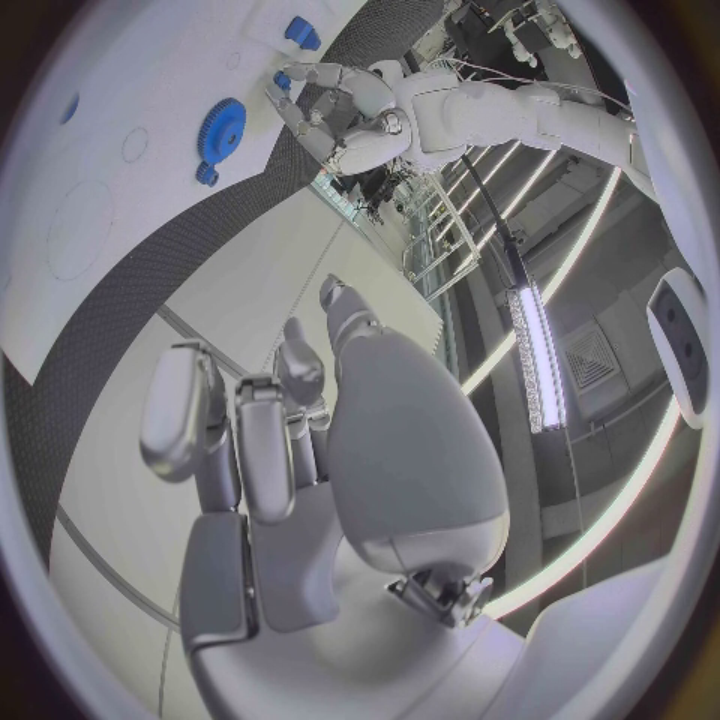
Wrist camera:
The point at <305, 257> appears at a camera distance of 1.0 m.
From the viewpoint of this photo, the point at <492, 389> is 2.0 m away.
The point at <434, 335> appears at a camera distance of 1.4 m.
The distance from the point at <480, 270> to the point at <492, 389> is 1.4 m.
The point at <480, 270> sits 2.5 m from the camera.
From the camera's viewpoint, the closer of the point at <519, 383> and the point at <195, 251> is the point at <195, 251>.
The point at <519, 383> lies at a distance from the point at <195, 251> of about 2.6 m.
